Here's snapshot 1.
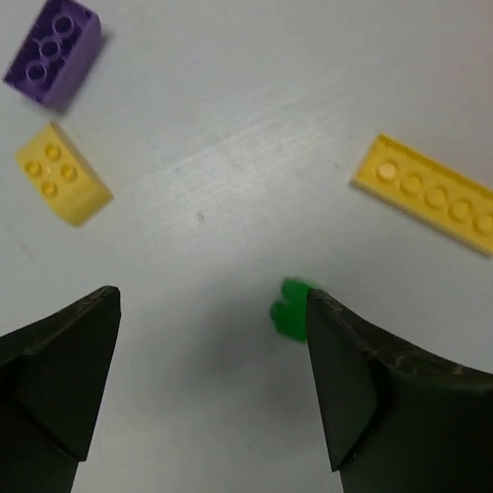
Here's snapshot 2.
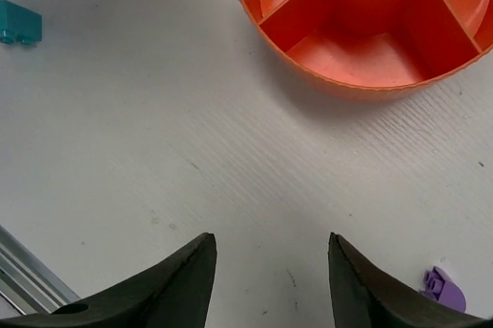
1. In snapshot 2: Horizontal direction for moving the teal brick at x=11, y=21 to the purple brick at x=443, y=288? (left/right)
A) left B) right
B
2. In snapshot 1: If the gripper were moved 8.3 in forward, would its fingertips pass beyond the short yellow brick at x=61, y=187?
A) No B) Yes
B
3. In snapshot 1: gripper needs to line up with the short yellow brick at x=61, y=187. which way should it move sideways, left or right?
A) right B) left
B
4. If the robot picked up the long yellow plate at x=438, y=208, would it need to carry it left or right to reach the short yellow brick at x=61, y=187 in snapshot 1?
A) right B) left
B
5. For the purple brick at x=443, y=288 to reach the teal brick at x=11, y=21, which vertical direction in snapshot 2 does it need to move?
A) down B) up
B
